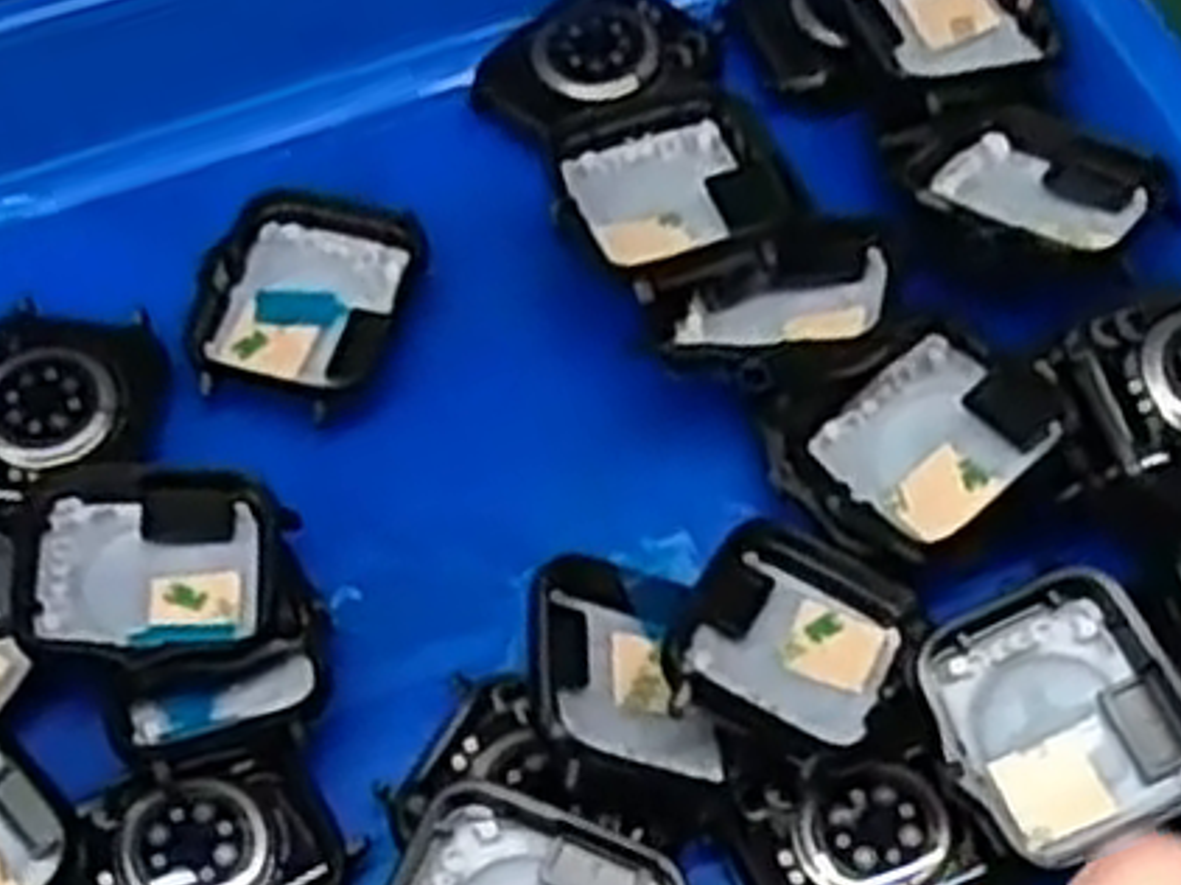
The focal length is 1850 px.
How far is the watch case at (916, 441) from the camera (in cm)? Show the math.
Edge pixels: (849, 542), (1030, 361)
Actual size: about 4.3 cm
Size in the image = sqrt((1030 - 849)^2 + (542 - 361)^2) = 256 px
Distance from the camera = focal length * actual size / size in the image = 1850 * 4.3 / 256 = 31.1 cm
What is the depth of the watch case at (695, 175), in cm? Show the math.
Edge pixels: (566, 223), (781, 156)
Actual size: about 4.1 cm
Size in the image = sqrt((781 - 566)^2 + (223 - 156)^2) = 225 px
Distance from the camera = focal length * actual size / size in the image = 1850 * 4.1 / 225 = 33.7 cm
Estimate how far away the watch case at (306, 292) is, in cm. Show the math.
Edge pixels: (375, 206), (322, 422)
Actual size: about 4.1 cm
Size in the image = sqrt((375 - 322)^2 + (422 - 206)^2) = 222 px
Distance from the camera = focal length * actual size / size in the image = 1850 * 4.1 / 222 = 34.2 cm
